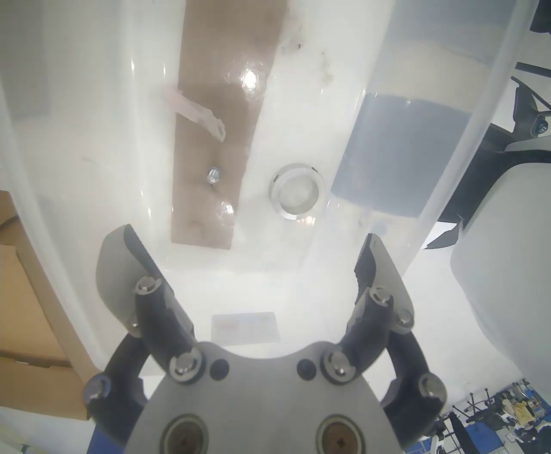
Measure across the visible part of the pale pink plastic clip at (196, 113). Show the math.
Real size: about 5.4 cm
Edge pixels: (160, 90), (225, 132)
Size in the image = sqrt((225 - 160)^2 + (132 - 90)^2) = 77 px
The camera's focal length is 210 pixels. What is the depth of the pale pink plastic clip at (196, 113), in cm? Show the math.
Distance from the camera = focal length * real size / size in the image = 210 * 5.4 / 77 = 14.7 cm
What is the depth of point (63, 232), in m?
0.190
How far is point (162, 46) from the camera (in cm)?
13.1
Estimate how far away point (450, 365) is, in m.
2.135
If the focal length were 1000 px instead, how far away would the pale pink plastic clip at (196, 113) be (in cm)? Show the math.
Distance from the camera = focal length * real size / size in the image = 1000 * 5.4 / 77 = 70.1 cm
